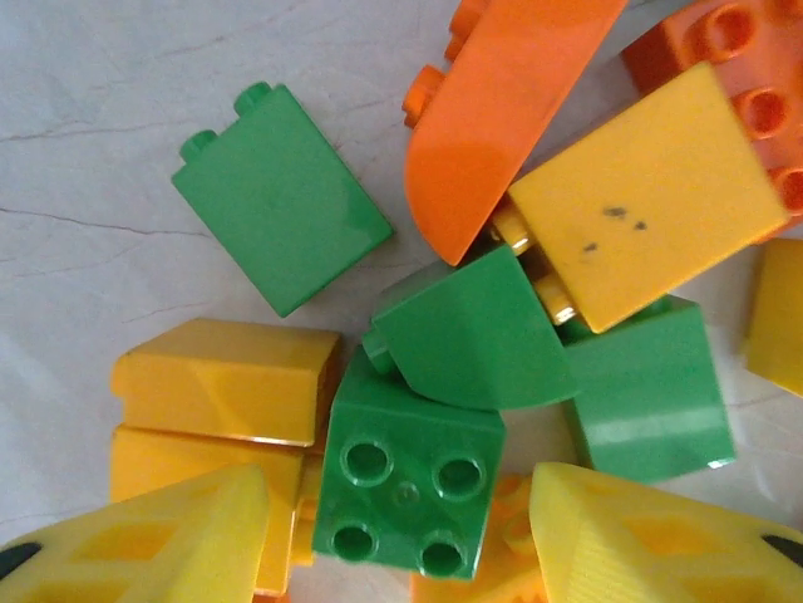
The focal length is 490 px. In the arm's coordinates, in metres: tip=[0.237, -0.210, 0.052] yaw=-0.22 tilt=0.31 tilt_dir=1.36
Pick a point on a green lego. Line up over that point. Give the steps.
Green lego: pixel (409, 506)
Where the gripper would land: (398, 489)
Gap right in the image ≈ 0.002 m
Gap up in the image ≈ 0.000 m
Image right, in the arm's axes = (cos(yaw), sin(yaw)) = (cos(-0.22), sin(-0.22)) = (0.976, -0.218)
Image up, in the arm's axes = (-sin(yaw), cos(yaw)) = (0.218, 0.976)
Move = gap right · image right + gap up · image up = 0.002 · (0.976, -0.218) + 0.000 · (0.218, 0.976) = (0.002, 0.000) m
New position = tip + move = (0.237, -0.210) + (0.002, 0.000) = (0.239, -0.210) m
Distance to move = √(0.002² + 0.000²) = 0.002 m
Lined up to begin with (within 0.02 m)? 0.002 < 0.02, so yes
